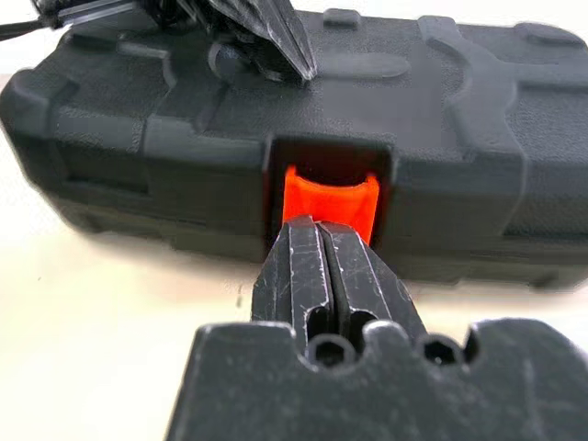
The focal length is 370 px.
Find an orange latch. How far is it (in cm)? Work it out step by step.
Pixel: (331, 202)
Endpoints: (284, 192), (376, 210)
Apparent size = √((376 − 284)² + (210 − 192)²) = 94 px
Actual size ≈ 2.8 cm
Distance = focal length × actual size / apparent size = 370 × 2.8 / 94 = 11.0 cm
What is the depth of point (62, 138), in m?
0.115
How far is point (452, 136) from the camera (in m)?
0.111
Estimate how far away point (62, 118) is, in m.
0.115
